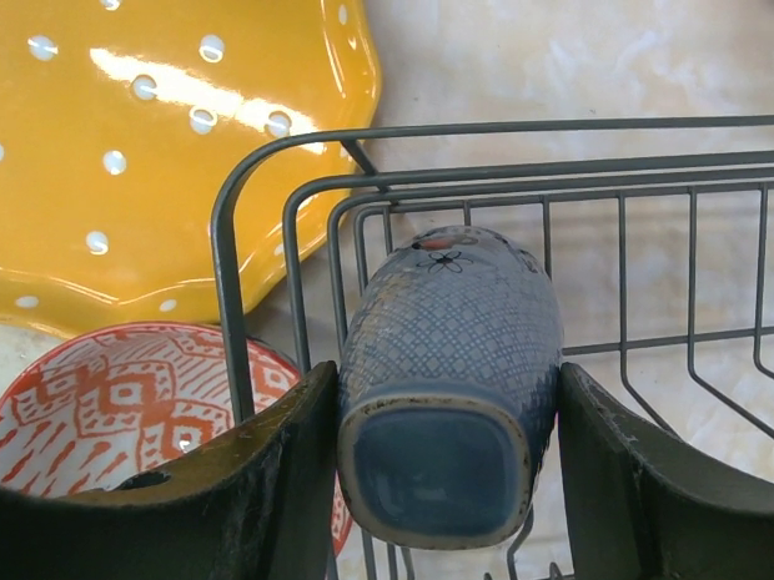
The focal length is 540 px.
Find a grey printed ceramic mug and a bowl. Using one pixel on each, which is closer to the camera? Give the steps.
Grey printed ceramic mug: pixel (455, 336), depth ≈ 11.8 cm
Bowl: pixel (112, 406), depth ≈ 20.5 cm
Compare the depths: 11.8 < 20.5
Closer to the camera: grey printed ceramic mug
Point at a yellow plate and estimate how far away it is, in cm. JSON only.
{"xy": [112, 96], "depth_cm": 19.0}
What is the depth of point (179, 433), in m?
0.221
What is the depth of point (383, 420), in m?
0.110
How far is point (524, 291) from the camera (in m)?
0.136
